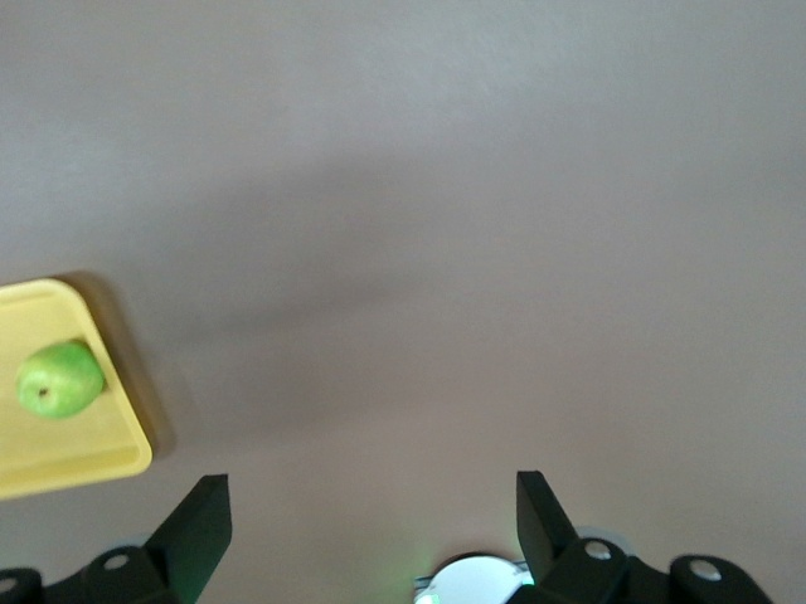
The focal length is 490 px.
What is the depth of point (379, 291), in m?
0.561
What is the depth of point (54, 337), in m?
0.570
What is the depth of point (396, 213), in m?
0.530
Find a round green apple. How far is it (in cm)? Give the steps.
Position in the image: (59, 378)
Opposite edges: (42, 349), (74, 413)
Size in the image = √((74 - 42)² + (413 - 349)²) = 72 px
Real size ≈ 7.8 cm
Depth = focal length × real size / size in the image = 490 × 7.8 / 72 = 53.1 cm
